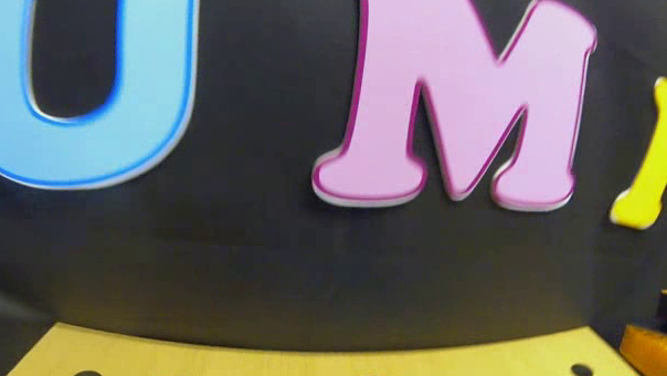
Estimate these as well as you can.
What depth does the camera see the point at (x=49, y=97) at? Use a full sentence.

The point at (x=49, y=97) has a depth from the camera of 10 inches.

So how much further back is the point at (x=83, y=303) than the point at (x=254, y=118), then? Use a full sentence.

Along the optical axis, the point at (x=83, y=303) lies beyond the point at (x=254, y=118) by 3 inches.

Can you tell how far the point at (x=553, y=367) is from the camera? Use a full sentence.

Relative to the camera, the point at (x=553, y=367) sits at a depth of 20 inches.

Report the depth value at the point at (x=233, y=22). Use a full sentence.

The distance between the camera and the point at (x=233, y=22) comes out to 11 inches.

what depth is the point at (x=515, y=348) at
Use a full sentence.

Seen from the camera, the point at (x=515, y=348) lies at a depth of 22 inches.

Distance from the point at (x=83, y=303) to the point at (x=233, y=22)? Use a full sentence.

The real-world distance between the point at (x=233, y=22) and the point at (x=83, y=303) is approximately 18 inches.

